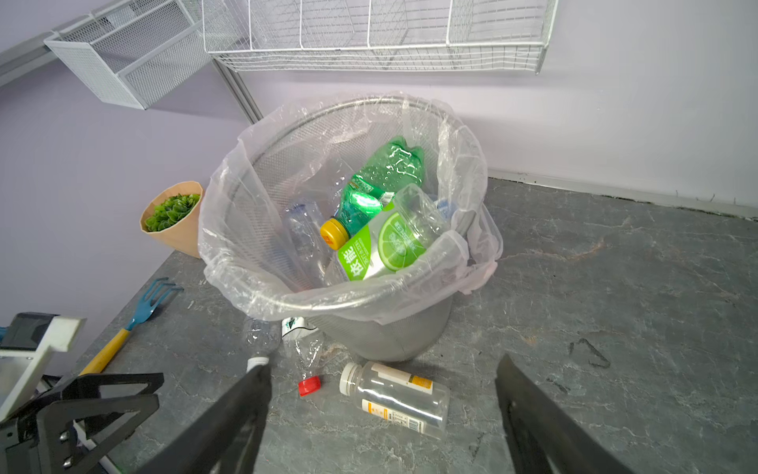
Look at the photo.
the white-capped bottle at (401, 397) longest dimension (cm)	15
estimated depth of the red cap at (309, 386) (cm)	40
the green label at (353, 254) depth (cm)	25
